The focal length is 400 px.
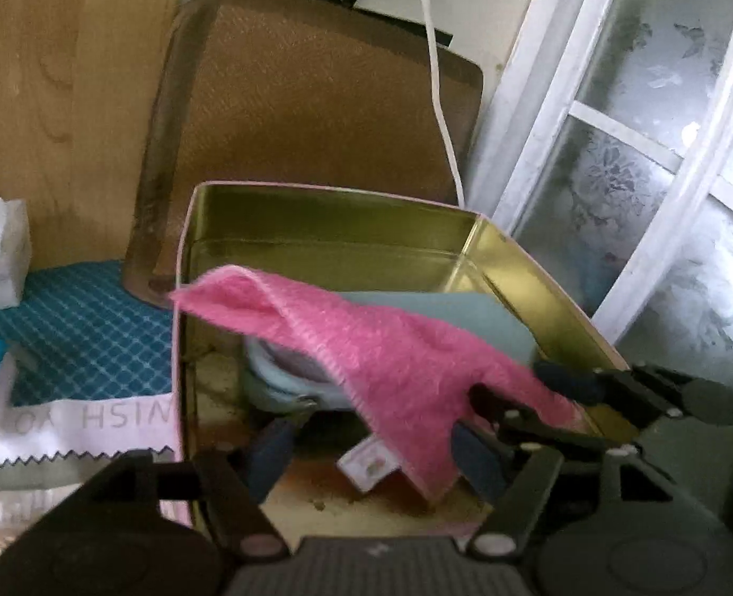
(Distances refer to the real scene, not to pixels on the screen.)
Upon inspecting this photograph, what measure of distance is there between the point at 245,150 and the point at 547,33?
404 mm

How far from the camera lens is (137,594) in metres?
0.039

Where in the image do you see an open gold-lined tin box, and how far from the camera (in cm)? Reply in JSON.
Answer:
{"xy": [326, 220], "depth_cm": 36.7}

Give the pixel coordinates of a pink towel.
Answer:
(395,363)

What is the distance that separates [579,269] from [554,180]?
0.125 meters

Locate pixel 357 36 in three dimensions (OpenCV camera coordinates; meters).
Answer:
(-0.011, -0.256, 0.324)

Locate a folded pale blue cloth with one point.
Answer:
(453,315)

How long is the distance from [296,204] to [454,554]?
1.076 feet

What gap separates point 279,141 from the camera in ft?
1.162

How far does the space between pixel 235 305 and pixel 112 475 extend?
13.4 cm

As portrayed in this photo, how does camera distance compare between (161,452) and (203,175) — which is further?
(203,175)

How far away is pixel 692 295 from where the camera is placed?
0.300 m

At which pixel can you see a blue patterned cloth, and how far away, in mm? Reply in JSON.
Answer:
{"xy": [87, 336], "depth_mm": 232}

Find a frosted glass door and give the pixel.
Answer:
(676, 183)

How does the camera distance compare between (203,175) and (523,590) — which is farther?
(203,175)

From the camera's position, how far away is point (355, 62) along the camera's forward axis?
337mm

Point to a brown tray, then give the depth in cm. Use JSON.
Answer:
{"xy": [305, 93], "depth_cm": 33.6}

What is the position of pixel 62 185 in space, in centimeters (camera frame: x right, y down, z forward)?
(-29.4, -11.6, 28.6)

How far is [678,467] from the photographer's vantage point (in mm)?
105

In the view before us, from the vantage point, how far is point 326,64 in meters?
0.327

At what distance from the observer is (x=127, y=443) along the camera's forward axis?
7.00 inches

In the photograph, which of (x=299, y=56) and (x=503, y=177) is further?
(x=503, y=177)

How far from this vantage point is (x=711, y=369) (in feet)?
0.919
